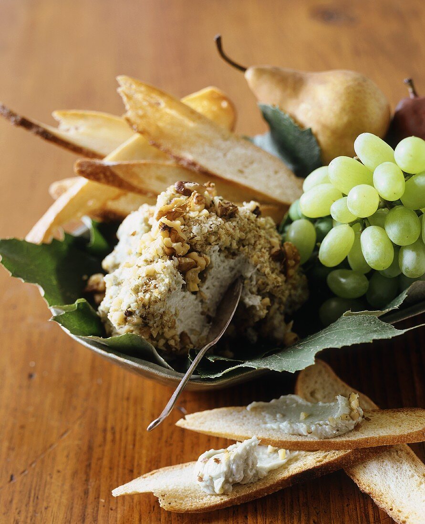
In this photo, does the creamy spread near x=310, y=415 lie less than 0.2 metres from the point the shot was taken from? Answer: nope
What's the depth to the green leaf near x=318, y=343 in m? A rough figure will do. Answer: 0.37 metres
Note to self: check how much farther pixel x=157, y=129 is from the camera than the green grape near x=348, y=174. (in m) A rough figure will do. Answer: 0.07 metres
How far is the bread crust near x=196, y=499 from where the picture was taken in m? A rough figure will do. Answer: 0.38 metres
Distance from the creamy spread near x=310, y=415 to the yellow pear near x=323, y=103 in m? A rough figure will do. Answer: 0.18 metres
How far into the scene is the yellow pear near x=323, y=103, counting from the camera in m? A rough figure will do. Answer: 0.46 metres
